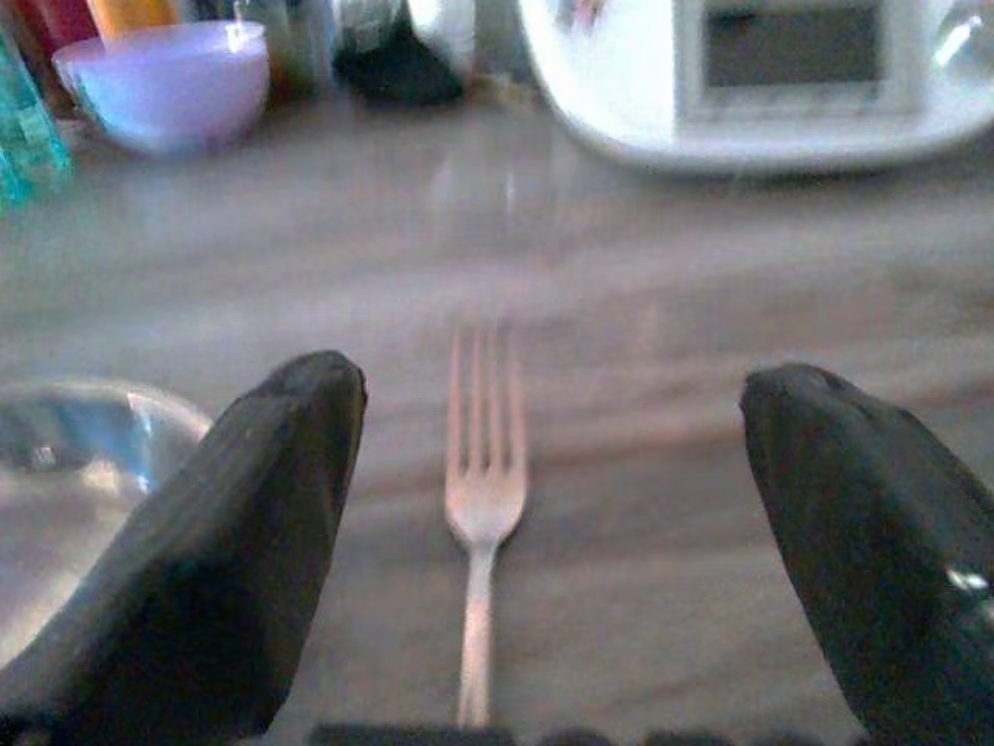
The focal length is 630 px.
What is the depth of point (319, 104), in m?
0.545
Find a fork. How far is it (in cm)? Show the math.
Position in the image: (488, 470)
Endpoints: (451, 527), (514, 527)
Span in the image = 514 - 451 = 63 px
Real span ≈ 1.7 cm
Distance from the camera = focal length * real span / span in the image = 630 * 1.7 / 63 = 17.0 cm
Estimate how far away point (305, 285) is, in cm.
29.2
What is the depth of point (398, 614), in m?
0.155
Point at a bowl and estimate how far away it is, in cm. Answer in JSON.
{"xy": [87, 446], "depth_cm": 17.8}
